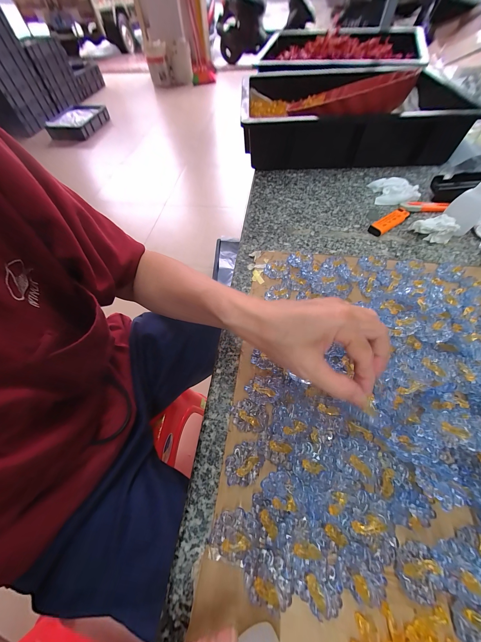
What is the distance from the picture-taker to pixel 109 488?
32.5 cm

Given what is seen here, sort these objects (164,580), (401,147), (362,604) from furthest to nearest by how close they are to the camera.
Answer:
(401,147), (164,580), (362,604)

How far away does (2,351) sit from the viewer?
0.173 m

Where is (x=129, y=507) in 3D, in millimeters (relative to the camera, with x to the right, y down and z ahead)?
(-148, 247, 311)

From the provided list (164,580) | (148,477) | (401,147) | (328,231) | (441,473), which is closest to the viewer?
(441,473)

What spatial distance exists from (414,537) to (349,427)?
0.281ft

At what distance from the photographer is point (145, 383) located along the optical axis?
1.305 feet

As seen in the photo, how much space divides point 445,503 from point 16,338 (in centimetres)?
35.1

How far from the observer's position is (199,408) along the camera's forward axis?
65.4 centimetres

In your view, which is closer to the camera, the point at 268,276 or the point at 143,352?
the point at 268,276

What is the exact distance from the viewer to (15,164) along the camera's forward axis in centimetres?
16.6

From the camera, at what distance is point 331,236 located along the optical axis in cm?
39.2

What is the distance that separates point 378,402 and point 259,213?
0.360 meters

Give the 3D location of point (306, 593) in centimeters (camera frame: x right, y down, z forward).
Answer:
(4.8, 19.5, 16.8)

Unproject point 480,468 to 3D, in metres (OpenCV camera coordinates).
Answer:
(0.208, 0.128, 0.204)

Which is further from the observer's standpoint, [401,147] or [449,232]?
[401,147]

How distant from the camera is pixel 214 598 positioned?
17.5cm

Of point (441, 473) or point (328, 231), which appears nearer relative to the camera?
point (441, 473)

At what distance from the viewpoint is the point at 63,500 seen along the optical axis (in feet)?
0.947

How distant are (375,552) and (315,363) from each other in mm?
145

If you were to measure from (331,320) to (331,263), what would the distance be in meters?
0.188

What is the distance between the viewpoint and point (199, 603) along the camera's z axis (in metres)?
0.174

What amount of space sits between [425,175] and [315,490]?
2.007 ft
